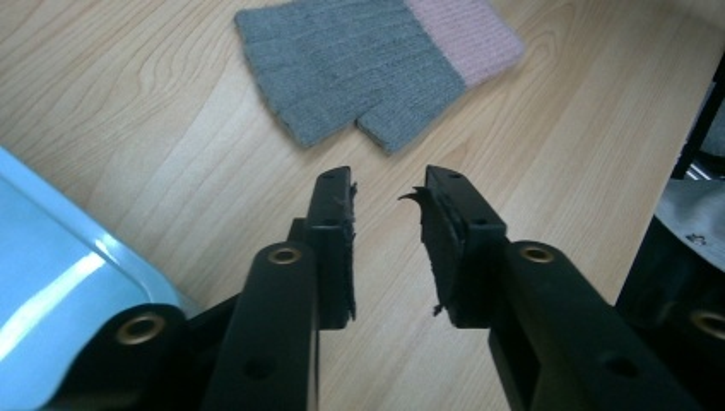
Question: Could you check which is nearer to the camera, the surface at column 548, row 281 or the light blue plastic basket at pixel column 60, row 283?
Answer: Pretty sure it's the surface at column 548, row 281.

Question: Could you check which is nearer to the camera, the surface at column 392, row 166 or the surface at column 549, row 83?
Answer: Pretty sure it's the surface at column 392, row 166.

Question: Depth reading at the surface at column 105, row 64? Round it.
Answer: Close to 19 cm.

Question: what is distance of the surface at column 137, row 173 to the camera
Round it.
Answer: It's roughly 18 cm from the lens.

Question: Determine whether the surface at column 375, row 125 is positioned at a distance of less than 30 cm from the camera.
Answer: yes

